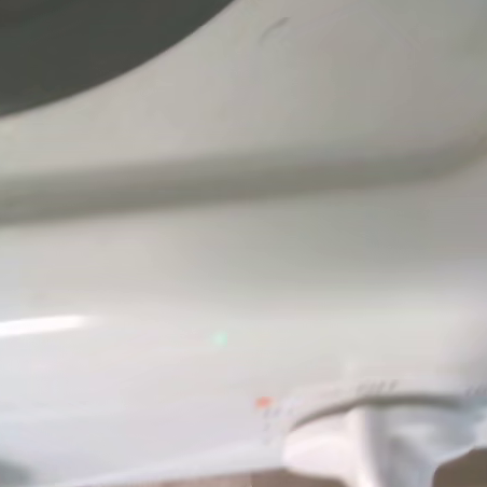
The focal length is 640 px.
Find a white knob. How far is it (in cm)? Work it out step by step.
Pixel: (386, 451)
Opposite edges: (284, 451), (467, 451)
Size in the image = 467 - 284 = 183 px
Real size ≈ 4.6 cm
Distance from the camera = focal length · real size / size in the image = 640 · 4.6 / 183 = 16.1 cm
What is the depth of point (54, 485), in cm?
20.1
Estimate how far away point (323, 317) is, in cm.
12.0
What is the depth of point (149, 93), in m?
0.127
